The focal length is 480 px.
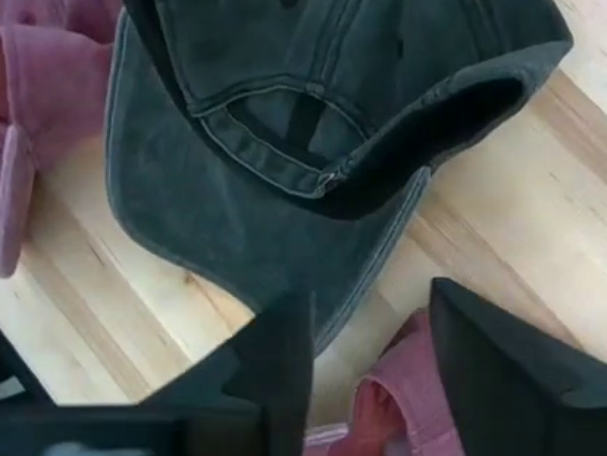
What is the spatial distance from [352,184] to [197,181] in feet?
0.288

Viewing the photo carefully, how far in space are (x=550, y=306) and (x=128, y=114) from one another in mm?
218

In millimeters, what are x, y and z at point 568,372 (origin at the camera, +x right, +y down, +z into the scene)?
(36, 20, 63)

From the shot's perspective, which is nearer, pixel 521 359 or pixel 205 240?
pixel 521 359

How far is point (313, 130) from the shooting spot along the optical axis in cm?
24.1

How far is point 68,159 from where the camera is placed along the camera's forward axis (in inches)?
13.03

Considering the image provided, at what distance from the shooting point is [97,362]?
36.1 cm

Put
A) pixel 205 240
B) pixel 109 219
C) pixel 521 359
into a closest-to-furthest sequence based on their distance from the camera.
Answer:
pixel 521 359
pixel 205 240
pixel 109 219

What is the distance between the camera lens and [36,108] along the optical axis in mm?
249

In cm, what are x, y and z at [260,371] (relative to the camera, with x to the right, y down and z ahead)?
(-0.6, 1.9, 6.5)

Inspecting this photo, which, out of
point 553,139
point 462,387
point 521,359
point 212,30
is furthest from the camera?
point 212,30

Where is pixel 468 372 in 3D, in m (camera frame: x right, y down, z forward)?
(0.030, 0.026, 0.085)

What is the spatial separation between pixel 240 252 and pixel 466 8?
6.38 inches

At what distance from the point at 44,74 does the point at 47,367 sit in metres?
0.247

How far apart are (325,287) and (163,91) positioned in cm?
12.3

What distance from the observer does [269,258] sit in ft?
0.847

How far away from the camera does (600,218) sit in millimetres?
194

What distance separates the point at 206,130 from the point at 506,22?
0.485 feet

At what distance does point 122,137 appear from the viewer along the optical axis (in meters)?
0.239

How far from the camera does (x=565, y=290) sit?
207 mm

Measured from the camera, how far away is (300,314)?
86mm

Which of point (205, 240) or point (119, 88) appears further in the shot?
point (205, 240)

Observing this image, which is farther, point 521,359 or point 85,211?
point 85,211
